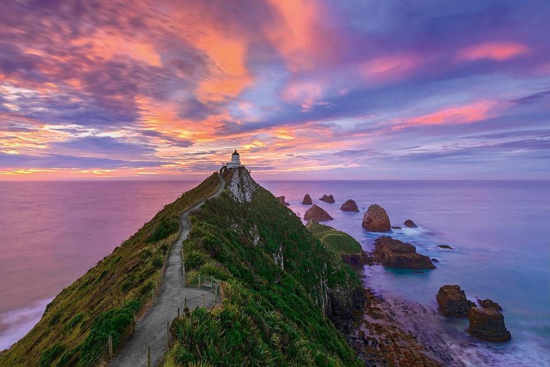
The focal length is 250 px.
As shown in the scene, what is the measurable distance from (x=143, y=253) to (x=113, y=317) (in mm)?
12677

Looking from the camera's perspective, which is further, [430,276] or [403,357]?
[430,276]

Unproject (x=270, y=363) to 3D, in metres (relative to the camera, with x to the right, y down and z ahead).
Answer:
(-0.20, 8.22, 11.27)

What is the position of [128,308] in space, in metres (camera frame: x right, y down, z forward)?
(-7.70, 6.58, 12.93)

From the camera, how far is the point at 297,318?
24.0 metres

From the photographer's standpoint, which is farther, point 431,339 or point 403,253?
point 403,253

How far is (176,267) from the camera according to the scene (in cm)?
2016

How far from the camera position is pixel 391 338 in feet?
138

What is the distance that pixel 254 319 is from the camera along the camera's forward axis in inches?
551

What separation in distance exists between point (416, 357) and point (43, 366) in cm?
4571

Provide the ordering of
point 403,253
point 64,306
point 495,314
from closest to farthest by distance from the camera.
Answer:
point 64,306 → point 495,314 → point 403,253

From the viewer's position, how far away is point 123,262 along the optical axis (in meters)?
25.6

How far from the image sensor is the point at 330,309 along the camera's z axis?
159 feet

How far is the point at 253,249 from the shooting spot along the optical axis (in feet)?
112

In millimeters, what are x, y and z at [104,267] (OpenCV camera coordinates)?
(-20695, 10225, 29906)

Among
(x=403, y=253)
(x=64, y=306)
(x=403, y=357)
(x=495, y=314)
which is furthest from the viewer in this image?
(x=403, y=253)

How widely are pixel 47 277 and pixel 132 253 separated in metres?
71.8

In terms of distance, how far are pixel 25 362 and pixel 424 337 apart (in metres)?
53.0

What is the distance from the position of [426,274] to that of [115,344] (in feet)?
268

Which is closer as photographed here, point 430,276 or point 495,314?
point 495,314

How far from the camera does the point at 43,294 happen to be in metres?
64.4

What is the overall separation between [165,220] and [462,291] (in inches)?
2419

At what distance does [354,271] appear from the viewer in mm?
71375
